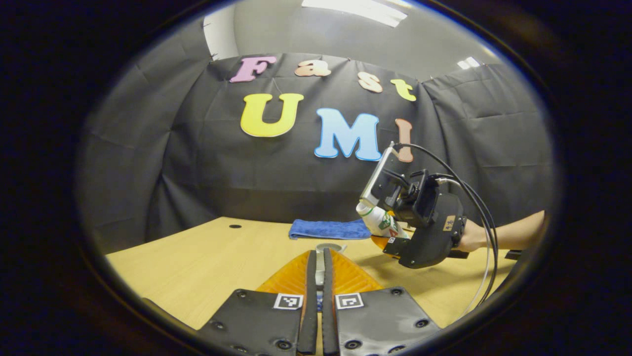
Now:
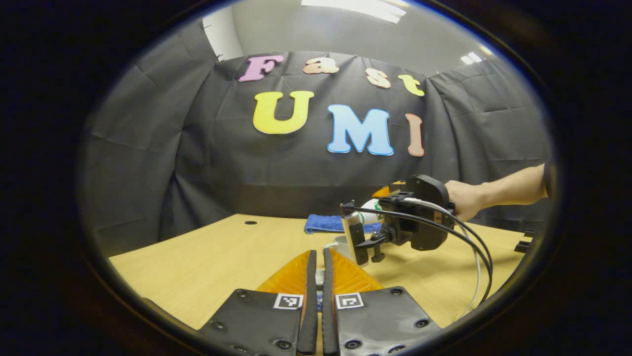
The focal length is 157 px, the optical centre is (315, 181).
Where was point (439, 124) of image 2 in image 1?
[429, 130]
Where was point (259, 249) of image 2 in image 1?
[242, 254]
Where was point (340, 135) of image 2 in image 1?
[328, 139]
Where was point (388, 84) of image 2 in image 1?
[380, 88]
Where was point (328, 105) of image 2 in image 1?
[317, 108]
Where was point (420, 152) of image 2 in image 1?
[409, 158]
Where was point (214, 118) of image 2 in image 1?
[203, 119]
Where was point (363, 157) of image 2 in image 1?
[350, 162]
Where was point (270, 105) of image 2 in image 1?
[258, 107]
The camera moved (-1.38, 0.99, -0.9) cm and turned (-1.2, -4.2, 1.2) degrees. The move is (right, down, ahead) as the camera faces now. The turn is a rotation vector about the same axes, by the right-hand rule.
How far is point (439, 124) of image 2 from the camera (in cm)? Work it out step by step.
Same point in image 1: (429, 130)
Lens distortion: too large to triangulate
Depth ≈ 81.2 cm
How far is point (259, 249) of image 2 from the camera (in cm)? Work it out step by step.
Same point in image 1: (242, 254)
Lens distortion: too large to triangulate
Depth ≈ 39.2 cm
